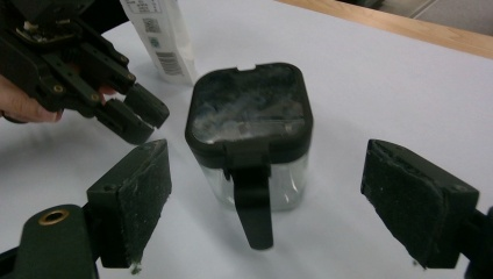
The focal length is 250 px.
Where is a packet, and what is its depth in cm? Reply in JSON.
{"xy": [155, 14], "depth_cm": 25.5}
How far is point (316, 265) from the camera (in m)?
0.17
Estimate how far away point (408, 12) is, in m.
1.54
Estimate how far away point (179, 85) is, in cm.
31.8
